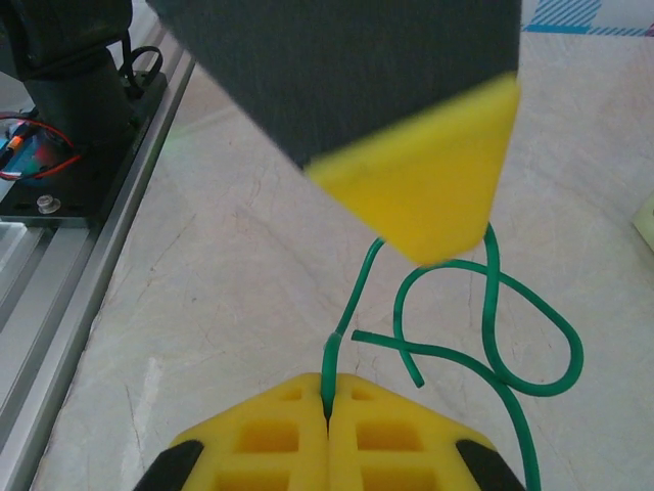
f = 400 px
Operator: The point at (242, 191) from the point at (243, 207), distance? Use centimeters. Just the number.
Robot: 1.6
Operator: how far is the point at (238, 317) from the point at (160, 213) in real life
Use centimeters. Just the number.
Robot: 10.5
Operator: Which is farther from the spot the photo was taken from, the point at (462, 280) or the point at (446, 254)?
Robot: point at (462, 280)
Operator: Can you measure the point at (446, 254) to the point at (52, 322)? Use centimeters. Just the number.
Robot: 23.0
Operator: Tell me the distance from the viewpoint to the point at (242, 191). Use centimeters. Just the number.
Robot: 30.0
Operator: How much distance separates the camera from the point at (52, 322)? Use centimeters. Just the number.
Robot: 22.3
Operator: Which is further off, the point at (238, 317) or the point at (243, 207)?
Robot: point at (243, 207)
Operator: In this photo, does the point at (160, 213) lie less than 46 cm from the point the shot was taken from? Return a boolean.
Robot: True
